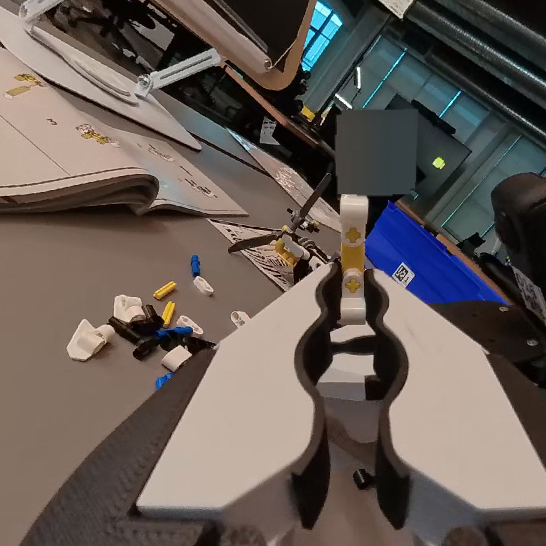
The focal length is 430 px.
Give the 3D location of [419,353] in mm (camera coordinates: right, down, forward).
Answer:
(33, 18, 88)

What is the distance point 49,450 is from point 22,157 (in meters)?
0.17

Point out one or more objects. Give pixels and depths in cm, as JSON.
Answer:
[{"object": "blue bin", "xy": [426, 261], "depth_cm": 66.4}, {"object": "monitor stand", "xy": [88, 76], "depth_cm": 54.0}]

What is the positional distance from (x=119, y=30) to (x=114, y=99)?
16.169 ft

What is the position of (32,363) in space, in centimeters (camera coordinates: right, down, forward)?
(-8.5, 3.6, 18.1)

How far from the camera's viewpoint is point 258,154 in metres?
0.89

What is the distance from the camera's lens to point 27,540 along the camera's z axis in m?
0.07

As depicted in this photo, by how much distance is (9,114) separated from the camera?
0.29 m

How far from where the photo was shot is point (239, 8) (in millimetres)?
512

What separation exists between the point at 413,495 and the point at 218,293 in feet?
0.85

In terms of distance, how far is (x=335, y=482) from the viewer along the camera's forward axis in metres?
0.22

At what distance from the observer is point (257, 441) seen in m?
0.07

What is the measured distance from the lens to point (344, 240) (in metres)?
0.13

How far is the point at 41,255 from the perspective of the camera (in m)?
0.24
